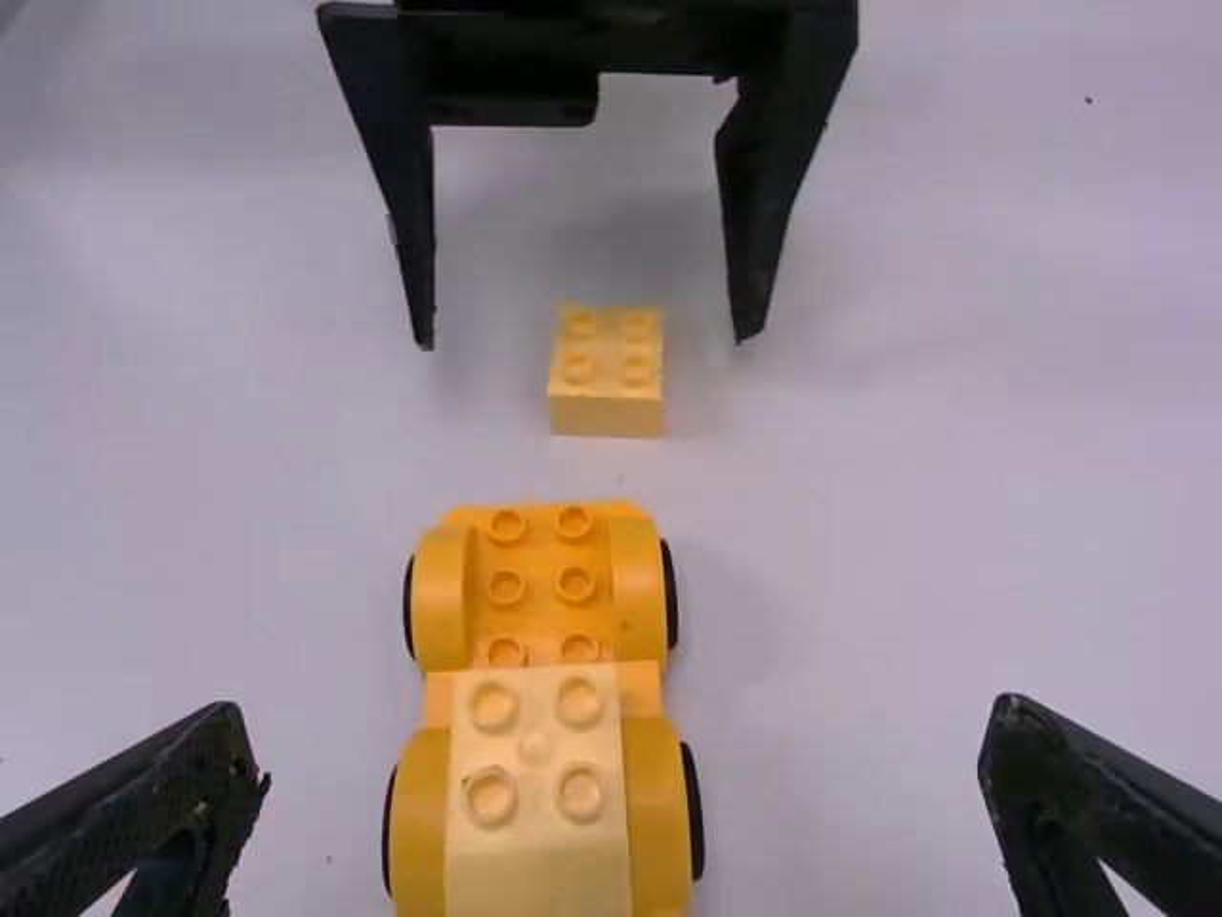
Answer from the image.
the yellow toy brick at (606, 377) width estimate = 3.0 centimeters
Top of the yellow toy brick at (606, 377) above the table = 2.2 centimeters
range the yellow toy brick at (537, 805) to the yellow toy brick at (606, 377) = 11.6 centimeters
